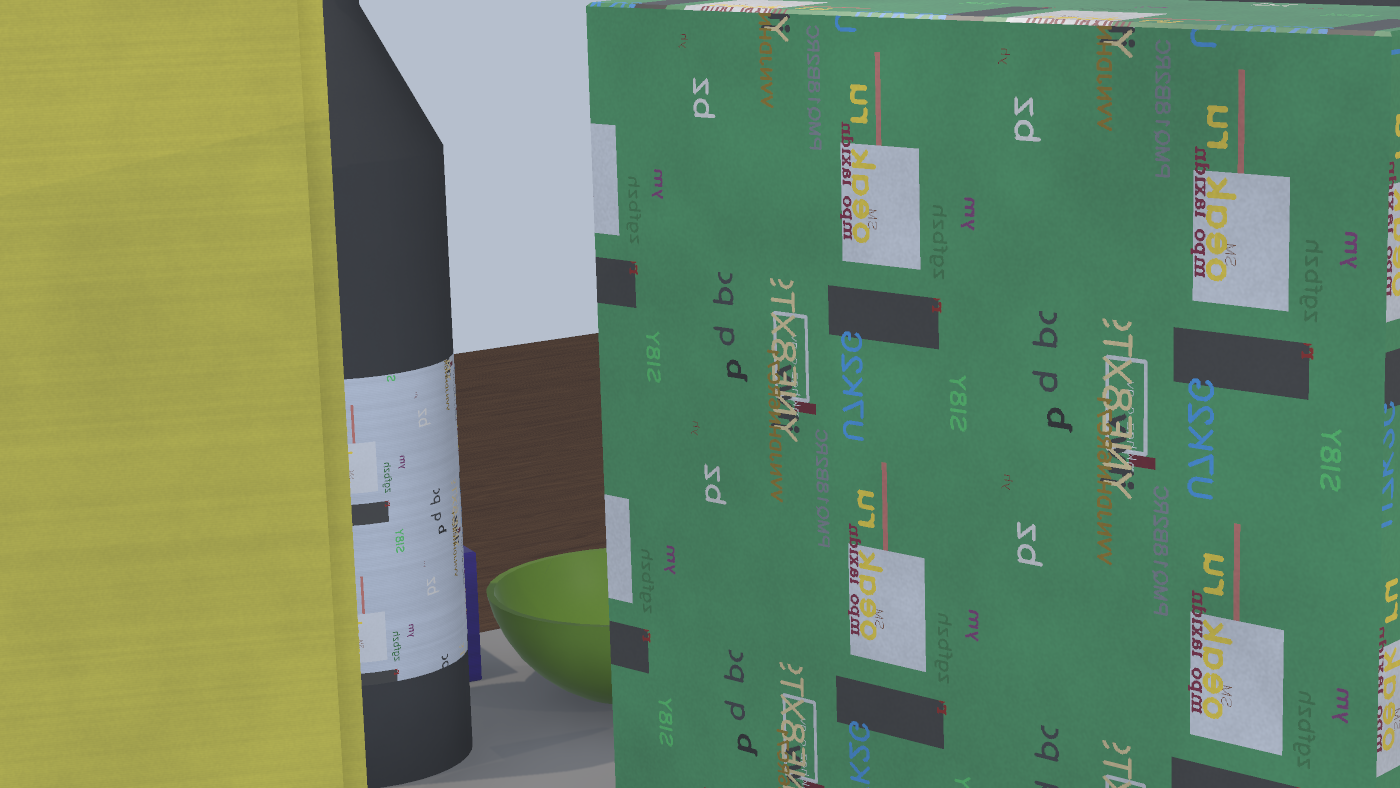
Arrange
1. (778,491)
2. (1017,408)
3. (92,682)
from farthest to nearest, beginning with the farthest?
(92,682) > (778,491) > (1017,408)

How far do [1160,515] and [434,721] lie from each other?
56.7 cm

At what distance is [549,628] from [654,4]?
1.745ft

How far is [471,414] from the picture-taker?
526.9 cm

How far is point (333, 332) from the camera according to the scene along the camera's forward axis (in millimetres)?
677

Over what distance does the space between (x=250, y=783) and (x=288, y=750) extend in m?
0.012

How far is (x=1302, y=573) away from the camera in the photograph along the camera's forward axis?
0.505 metres

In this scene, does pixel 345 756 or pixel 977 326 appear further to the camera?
pixel 345 756

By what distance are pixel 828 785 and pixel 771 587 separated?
1.71 inches

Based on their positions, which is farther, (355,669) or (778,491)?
(355,669)

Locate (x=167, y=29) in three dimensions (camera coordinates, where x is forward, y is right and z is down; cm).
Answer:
(65.2, -12.4, -8.5)

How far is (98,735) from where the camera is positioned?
682mm

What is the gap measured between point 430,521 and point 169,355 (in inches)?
14.75

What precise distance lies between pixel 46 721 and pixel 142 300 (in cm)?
10.6

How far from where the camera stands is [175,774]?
2.257 feet

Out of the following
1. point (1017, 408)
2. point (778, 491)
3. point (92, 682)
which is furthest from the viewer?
point (92, 682)

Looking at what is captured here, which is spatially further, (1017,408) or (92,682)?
(92,682)

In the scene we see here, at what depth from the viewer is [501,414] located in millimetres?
5261

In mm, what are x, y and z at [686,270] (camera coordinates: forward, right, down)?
(596, -3, -26)

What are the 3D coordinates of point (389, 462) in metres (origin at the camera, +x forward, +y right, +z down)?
(1.020, -0.113, 0.025)

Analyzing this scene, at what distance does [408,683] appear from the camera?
1.040 m

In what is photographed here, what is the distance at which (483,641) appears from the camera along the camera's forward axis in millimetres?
1220

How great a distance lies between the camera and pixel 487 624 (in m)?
3.916
